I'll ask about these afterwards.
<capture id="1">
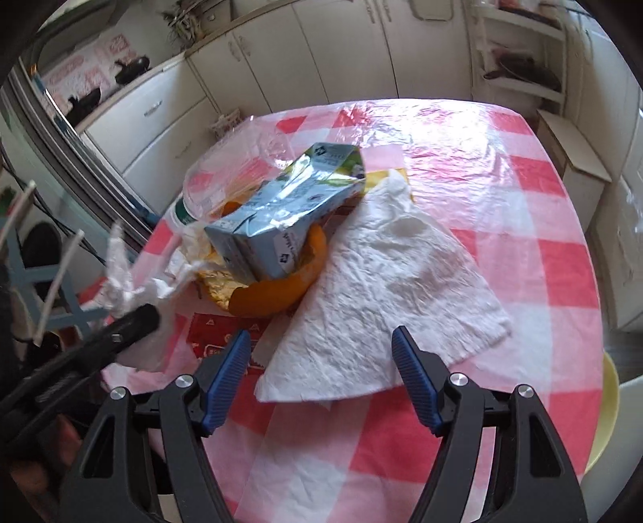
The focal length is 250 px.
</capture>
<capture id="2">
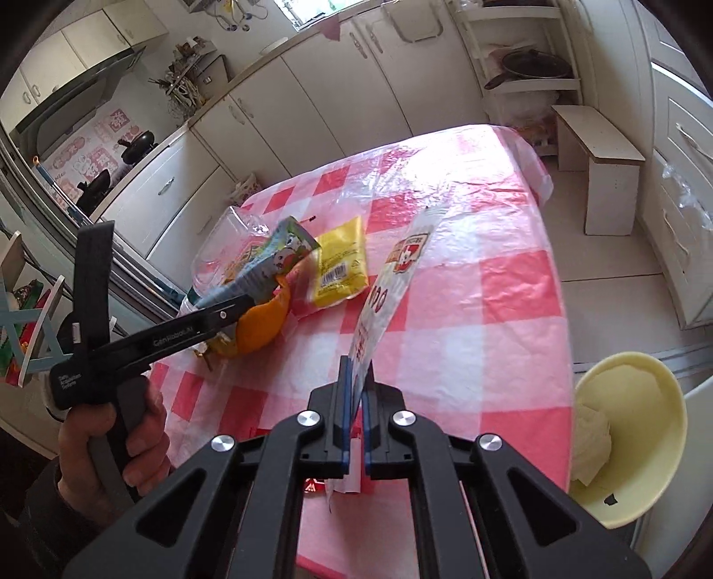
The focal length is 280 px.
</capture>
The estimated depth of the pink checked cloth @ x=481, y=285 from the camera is 180 mm.
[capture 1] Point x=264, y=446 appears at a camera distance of 121 mm.
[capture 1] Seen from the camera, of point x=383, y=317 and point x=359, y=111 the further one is point x=359, y=111.
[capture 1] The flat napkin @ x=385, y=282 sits 137 mm from the camera.
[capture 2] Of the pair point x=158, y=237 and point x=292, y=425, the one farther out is point x=158, y=237.
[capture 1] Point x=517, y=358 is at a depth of 103 mm.
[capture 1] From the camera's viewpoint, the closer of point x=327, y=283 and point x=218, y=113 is point x=327, y=283.
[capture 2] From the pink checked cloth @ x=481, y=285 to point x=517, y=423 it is 99 mm.
